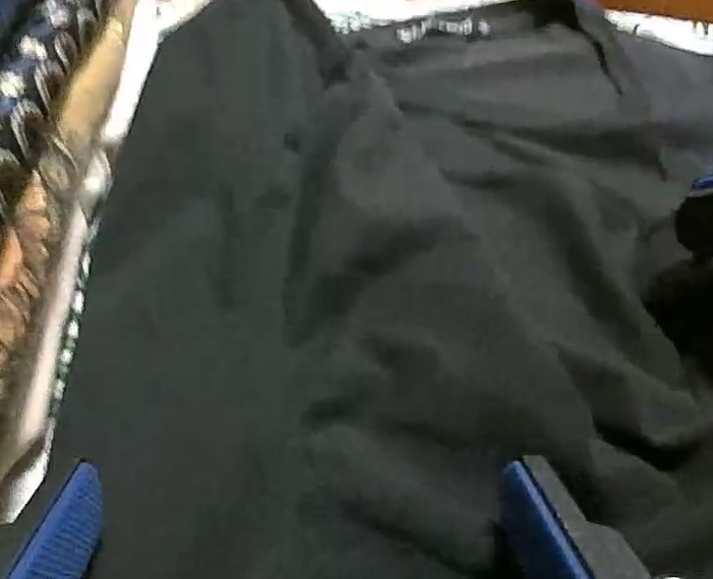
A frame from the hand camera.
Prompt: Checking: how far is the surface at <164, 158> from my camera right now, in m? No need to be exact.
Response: Around 0.18 m.

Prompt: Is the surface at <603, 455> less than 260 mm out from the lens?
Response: yes

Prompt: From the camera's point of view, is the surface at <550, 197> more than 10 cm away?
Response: yes

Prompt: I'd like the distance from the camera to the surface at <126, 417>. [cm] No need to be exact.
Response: It's about 13 cm away.

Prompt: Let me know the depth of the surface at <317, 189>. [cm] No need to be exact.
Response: Approximately 19 cm.

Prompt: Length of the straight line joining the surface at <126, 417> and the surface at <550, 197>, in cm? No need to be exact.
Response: About 16 cm apart.

